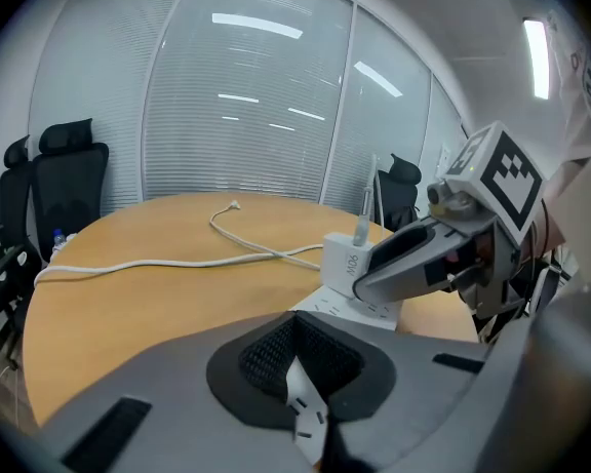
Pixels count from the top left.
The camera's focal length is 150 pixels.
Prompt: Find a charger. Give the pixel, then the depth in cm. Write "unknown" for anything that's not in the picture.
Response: 342,266, 15.9 cm

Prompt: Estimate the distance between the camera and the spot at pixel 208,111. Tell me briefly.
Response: Somewhere near 57.5 cm.

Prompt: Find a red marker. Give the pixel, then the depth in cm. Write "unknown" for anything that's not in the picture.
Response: unknown

